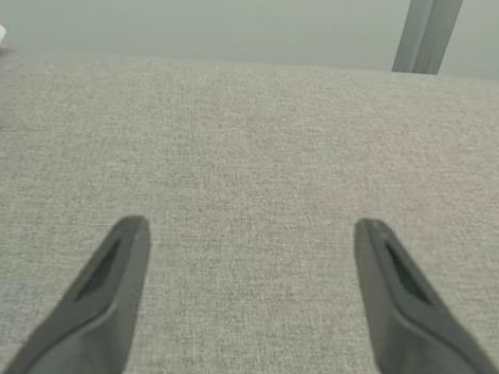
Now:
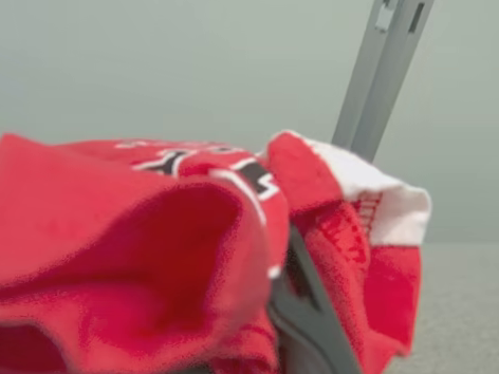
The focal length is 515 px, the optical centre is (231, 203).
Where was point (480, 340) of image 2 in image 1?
out of view
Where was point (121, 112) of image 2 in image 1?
out of view
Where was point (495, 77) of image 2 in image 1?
out of view
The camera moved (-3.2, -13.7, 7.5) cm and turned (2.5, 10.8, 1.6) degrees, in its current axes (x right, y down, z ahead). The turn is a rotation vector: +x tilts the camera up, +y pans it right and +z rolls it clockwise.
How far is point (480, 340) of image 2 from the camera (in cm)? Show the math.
Match in image 1: out of view, so can't triangulate
Depth by eye ~ 31.6 cm
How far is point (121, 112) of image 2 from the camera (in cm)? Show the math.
Match in image 1: out of view, so can't triangulate
Depth by eye ~ 58.1 cm
